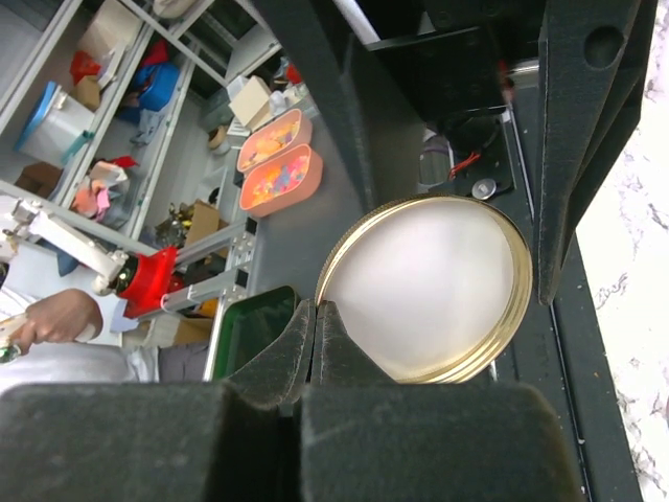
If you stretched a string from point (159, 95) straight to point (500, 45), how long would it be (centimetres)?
252.2 cm
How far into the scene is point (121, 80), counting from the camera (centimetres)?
200.5 cm
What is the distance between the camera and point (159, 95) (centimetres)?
228.3 cm
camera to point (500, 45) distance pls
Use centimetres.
14.0 cm
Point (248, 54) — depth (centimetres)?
245.9 cm
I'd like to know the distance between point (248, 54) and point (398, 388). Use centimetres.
276.3 cm
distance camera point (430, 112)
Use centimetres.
17.8 cm
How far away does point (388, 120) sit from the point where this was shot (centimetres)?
15.8 cm
